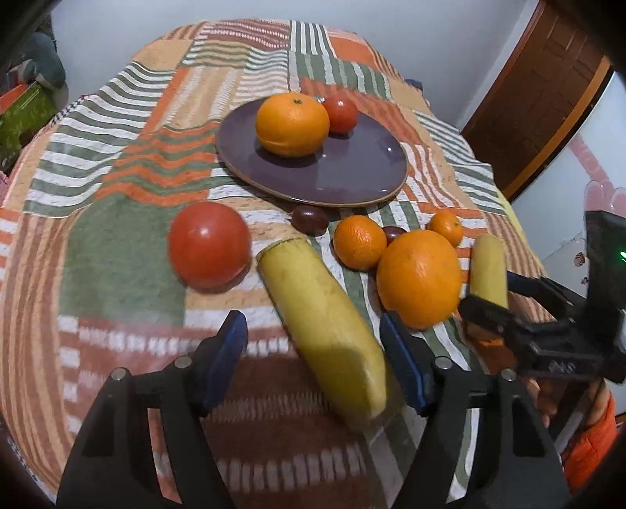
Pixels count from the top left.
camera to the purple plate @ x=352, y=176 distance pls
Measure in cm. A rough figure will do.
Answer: about 22 centimetres
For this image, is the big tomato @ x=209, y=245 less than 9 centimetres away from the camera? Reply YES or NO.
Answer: NO
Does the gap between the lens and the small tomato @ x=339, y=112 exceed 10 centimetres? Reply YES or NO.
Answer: YES
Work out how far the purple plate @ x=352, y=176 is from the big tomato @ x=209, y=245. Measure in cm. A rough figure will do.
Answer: about 15 centimetres
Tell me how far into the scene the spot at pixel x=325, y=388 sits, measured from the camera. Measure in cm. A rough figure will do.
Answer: about 10 centimetres
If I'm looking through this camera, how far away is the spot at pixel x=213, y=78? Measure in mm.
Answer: about 276 millimetres
